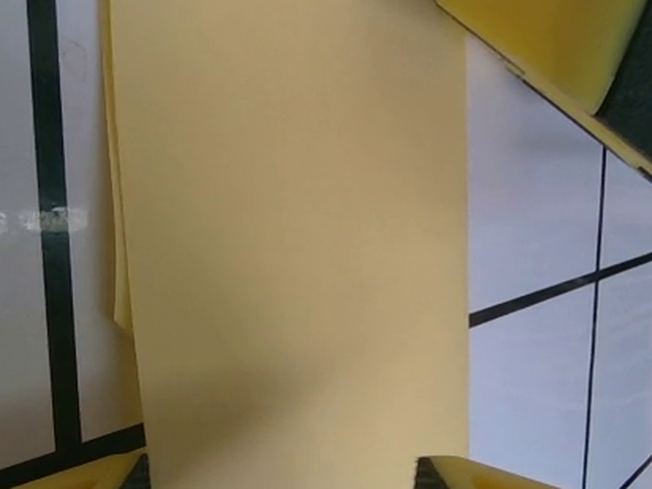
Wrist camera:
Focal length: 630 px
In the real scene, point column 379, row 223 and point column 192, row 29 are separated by 58 millimetres, point to point.
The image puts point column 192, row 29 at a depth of 96 millimetres.
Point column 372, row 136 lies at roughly 130 millimetres from the camera.
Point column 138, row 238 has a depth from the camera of 91 millimetres.
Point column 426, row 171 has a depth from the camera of 146 millimetres.
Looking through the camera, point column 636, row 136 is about 87 millimetres away.
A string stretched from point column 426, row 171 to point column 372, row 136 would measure 21 millimetres.
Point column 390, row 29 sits 131 millimetres from the camera.
